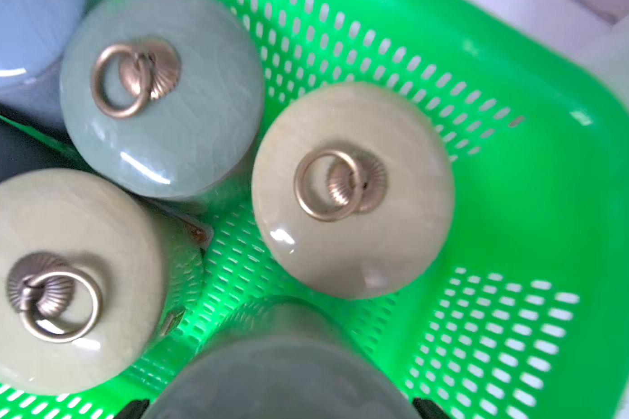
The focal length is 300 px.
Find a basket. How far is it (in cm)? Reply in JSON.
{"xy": [510, 336], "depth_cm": 14.5}
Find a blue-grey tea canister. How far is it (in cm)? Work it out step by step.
Pixel: (166, 138)
Edges: (61, 75), (262, 110)
Span in pixels = sqrt((262 - 61)**2 + (110 - 75)**2) = 204 px
Physical span ~ 7.7 cm
Distance = focal length * physical span / span in pixels = 300 * 7.7 / 204 = 11.3 cm
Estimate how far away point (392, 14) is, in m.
0.123
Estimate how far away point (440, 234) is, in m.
0.113
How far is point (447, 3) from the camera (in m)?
0.118
